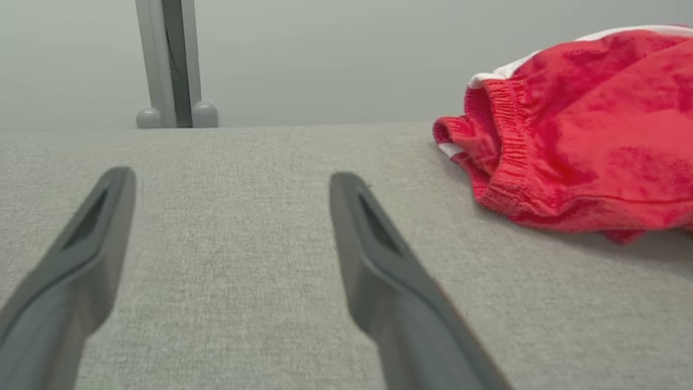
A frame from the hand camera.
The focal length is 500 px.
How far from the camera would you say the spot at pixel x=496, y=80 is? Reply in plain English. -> Roughly 35.3 centimeters from the viewpoint.
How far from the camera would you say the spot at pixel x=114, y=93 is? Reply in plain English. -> Roughly 67.4 centimeters from the viewpoint.
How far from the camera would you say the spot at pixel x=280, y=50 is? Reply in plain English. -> Roughly 70.2 centimeters from the viewpoint.
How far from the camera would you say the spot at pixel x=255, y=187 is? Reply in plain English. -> Roughly 31.8 centimeters from the viewpoint.
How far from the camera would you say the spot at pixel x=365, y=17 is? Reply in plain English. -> Roughly 69.8 centimeters from the viewpoint.
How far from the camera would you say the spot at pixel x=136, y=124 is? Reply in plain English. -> Roughly 71.0 centimeters from the viewpoint.
